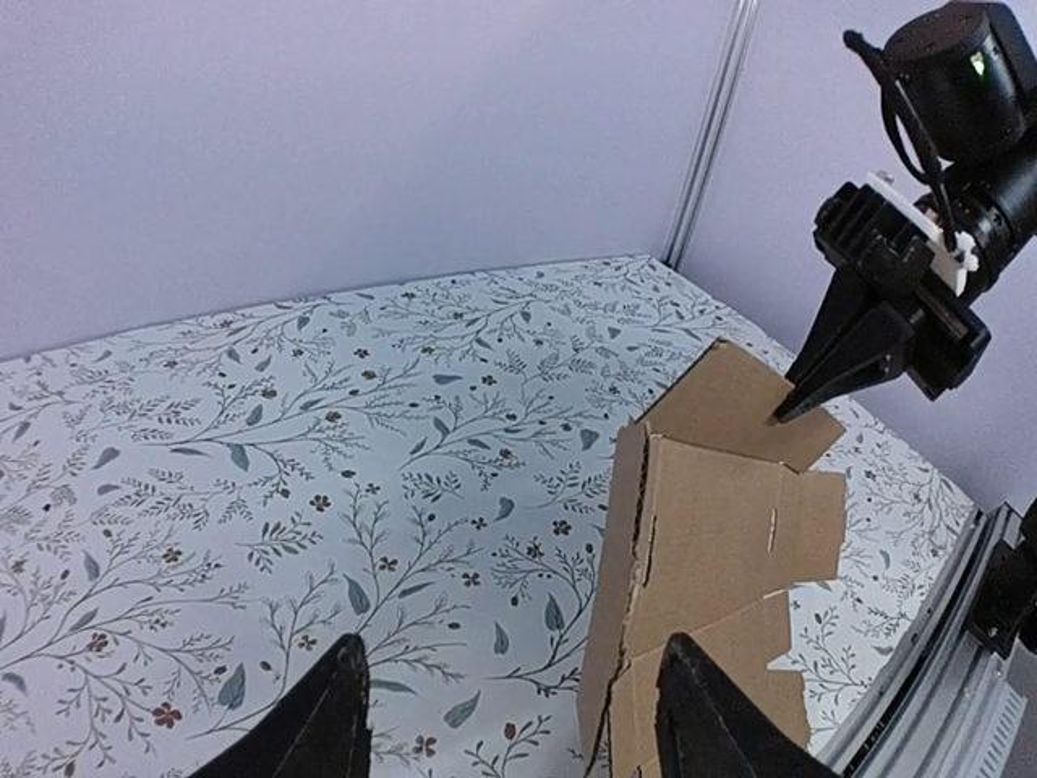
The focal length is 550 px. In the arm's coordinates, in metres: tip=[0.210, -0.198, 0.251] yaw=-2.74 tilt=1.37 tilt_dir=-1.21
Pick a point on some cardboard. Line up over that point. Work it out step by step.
Cardboard: pixel (721, 519)
Where the gripper would land: below the picture
Offset right in the picture ≈ 0.127 m
Offset up in the picture ≈ 0.124 m
Picture right, in the arm's axes = (cos(yaw), sin(yaw)) = (cos(-2.74), sin(-2.74)) = (-0.920, -0.391)
Picture up, in the arm's axes = (-sin(yaw), cos(yaw)) = (0.391, -0.920)
Move = offset right · picture right + offset up · picture up = 0.127 · (-0.920, -0.391) + 0.124 · (0.391, -0.920) = (-0.068, -0.164) m
New position = tip + move = (0.210, -0.198) + (-0.068, -0.164) = (0.142, -0.362) m
Distance to move = √((-0.068)² + (-0.164)²) = 0.178 m
Lined up before moving (within 0.02 m)? 0.178 ≥ 0.02, so no
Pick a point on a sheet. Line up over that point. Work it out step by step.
Sheet: pixel (235, 490)
Where the gripper would land: below the picture
Offset right in the picture ≈ -0.181 m
Offset up in the picture ≈ 0.232 m
Picture right, in the arm's axes = (cos(yaw), sin(yaw)) = (cos(-2.74), sin(-2.74)) = (-0.920, -0.391)
Picture up, in the arm's axes = (-sin(yaw), cos(yaw)) = (0.391, -0.920)
Move = offset right · picture right + offset up · picture up = -0.181 · (-0.920, -0.391) + 0.232 · (0.391, -0.920) = (0.257, -0.143) m
New position = tip + move = (0.210, -0.198) + (0.257, -0.143) = (0.467, -0.341) m
Distance to move = √(0.257² + (-0.143)²) = 0.294 m
Lined up before moving (within 0.02 m)? 0.294 ≥ 0.02, so no
